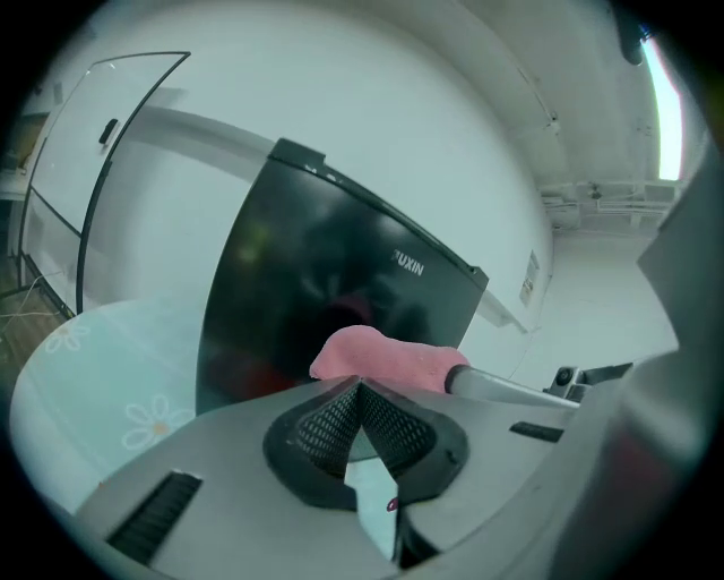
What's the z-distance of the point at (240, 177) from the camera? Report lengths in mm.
The point at (240, 177) sits about 444 millimeters away.
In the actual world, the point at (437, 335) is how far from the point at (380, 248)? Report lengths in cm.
I'd say 15.9 centimeters.
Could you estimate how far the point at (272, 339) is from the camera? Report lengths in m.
Roughly 0.173 meters from the viewpoint.
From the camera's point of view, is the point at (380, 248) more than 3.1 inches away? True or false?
true
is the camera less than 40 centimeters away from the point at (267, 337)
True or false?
true
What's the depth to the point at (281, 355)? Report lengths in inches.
That's 7.1 inches.
